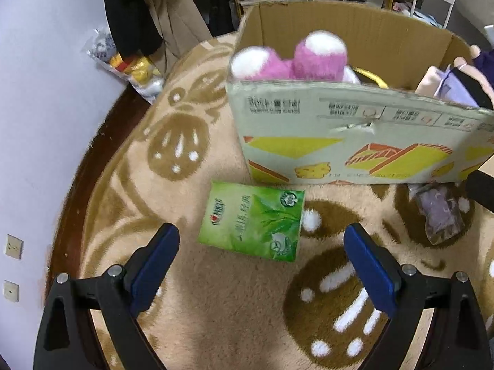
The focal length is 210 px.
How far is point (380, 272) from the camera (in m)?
0.067
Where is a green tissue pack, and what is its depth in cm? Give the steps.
Location: (252, 220)
Opposite edges: (204, 211), (300, 227)
Size in the image = √((300 - 204)² + (227 - 211)²) = 97 px
Actual size ≈ 7.2 cm
Depth = focal length · actual size / size in the image = 210 · 7.2 / 97 = 15.6 cm
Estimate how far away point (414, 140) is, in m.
0.112
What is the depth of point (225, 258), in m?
0.168
